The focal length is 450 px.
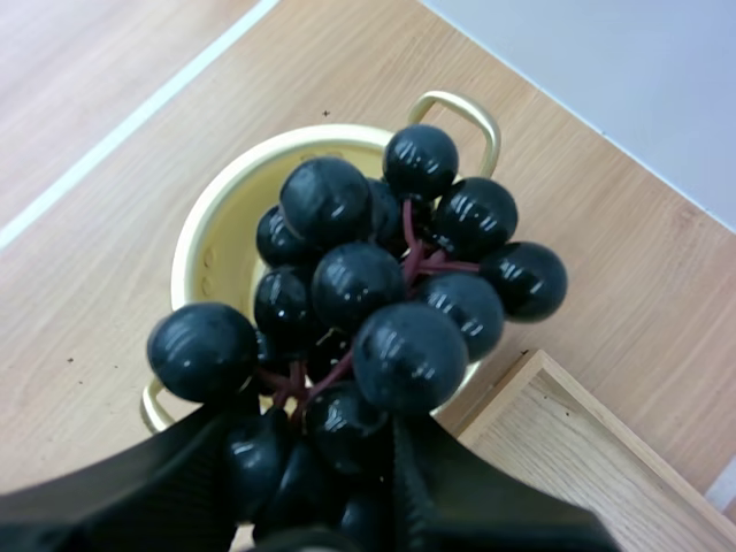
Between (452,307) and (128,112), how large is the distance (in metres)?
0.336

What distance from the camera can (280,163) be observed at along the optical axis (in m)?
0.238

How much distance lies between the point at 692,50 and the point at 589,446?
0.925 feet

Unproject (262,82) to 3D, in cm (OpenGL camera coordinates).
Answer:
(-8.1, 14.9, -33.2)

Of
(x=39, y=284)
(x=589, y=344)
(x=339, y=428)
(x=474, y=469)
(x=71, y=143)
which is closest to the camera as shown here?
(x=474, y=469)

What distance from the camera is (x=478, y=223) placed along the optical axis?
0.114 metres

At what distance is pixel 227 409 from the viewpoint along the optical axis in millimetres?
99

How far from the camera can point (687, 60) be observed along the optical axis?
0.308 metres

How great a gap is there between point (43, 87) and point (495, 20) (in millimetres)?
349

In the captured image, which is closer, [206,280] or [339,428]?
[339,428]

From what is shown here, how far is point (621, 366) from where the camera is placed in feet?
0.889

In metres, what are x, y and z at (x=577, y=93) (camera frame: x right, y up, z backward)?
(0.144, 0.130, -0.307)

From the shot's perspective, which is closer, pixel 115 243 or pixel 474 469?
pixel 474 469

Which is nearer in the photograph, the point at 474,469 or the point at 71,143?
the point at 474,469

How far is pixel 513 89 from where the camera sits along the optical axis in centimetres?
31.8

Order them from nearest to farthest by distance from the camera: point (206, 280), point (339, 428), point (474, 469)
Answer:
point (474, 469) → point (339, 428) → point (206, 280)

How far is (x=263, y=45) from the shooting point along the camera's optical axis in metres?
0.340

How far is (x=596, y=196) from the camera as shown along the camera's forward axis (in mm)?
296

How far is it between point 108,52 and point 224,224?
0.739 ft

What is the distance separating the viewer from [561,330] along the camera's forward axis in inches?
10.95

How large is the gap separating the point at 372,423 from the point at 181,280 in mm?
165

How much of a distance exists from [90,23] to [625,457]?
0.491 m

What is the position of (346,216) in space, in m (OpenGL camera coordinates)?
(-0.006, 0.015, -0.105)
